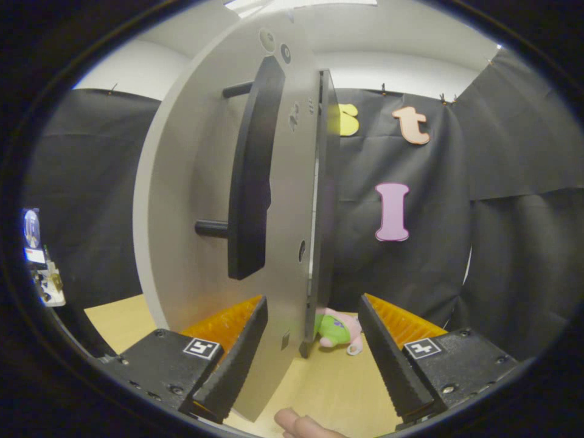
The vector from the pink-and-green shoe at (338, 330) to the point at (435, 289) has a length of 0.670 m.
Between the pink-and-green shoe at (338, 330) and the point at (359, 139), the more distant from the lens is the point at (359, 139).
The distance from the camera to the point at (438, 182) is 0.782 m.
Out of the point at (435, 289) and the point at (303, 371), closest to the camera is the point at (303, 371).
Judging by eye, the point at (382, 187) is 0.854 m from the camera.
